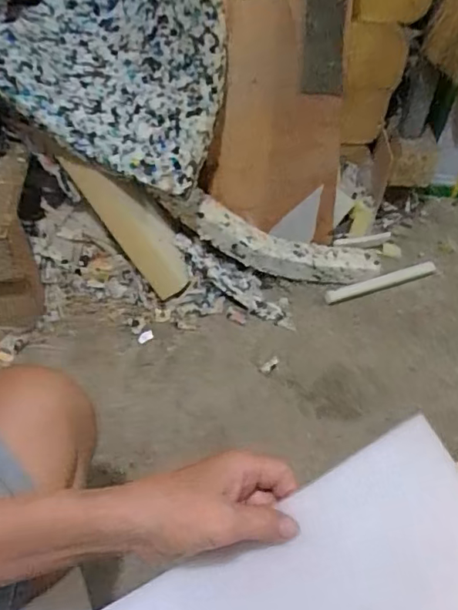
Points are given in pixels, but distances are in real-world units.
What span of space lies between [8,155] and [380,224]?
757mm

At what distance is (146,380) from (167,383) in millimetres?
38

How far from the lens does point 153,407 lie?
89.8 cm

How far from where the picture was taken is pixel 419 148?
1.138m

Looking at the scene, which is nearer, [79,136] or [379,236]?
[79,136]

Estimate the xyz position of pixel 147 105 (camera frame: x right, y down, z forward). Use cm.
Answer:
(-13.3, -32.7, 94.3)

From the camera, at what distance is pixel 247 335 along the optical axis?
3.295 feet

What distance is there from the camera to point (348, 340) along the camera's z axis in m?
1.003

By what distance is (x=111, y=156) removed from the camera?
0.903 metres

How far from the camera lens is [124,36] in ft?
3.212

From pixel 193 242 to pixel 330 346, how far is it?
325 mm

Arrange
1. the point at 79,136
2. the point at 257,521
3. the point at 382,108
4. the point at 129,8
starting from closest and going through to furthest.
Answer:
the point at 257,521 → the point at 79,136 → the point at 129,8 → the point at 382,108

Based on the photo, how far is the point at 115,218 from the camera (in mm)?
1010

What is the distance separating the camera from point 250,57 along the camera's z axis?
38.87 inches

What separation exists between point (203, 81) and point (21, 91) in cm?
27.7

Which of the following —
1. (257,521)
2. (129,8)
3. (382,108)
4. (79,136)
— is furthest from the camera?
(382,108)

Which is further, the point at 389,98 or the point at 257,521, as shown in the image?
the point at 389,98

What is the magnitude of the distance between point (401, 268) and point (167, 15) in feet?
2.077

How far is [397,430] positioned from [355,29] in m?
0.860

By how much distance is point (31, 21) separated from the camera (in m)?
0.941

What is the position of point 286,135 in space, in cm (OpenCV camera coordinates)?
(11.2, -31.7, 105.2)

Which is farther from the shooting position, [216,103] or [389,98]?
[389,98]

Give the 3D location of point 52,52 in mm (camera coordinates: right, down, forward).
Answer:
(-279, -399, 925)
